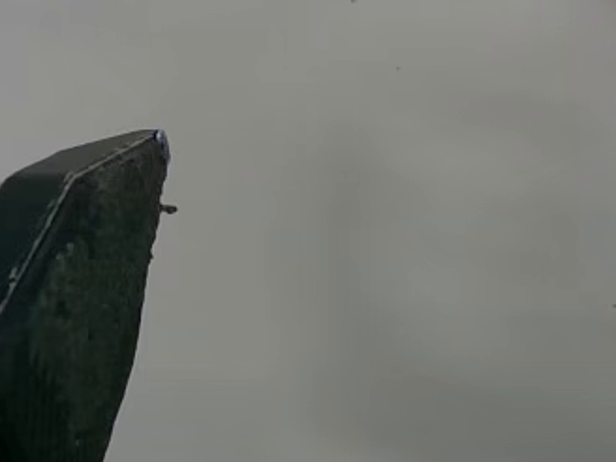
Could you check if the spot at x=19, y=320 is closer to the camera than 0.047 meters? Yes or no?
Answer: No.
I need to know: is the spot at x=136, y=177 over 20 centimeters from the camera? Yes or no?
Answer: No.
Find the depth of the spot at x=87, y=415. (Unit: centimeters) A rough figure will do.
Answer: Its depth is about 7 centimeters.
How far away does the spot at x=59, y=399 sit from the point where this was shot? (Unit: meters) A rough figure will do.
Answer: 0.07 meters or so.
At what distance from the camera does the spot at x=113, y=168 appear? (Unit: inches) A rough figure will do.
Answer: Around 3 inches.
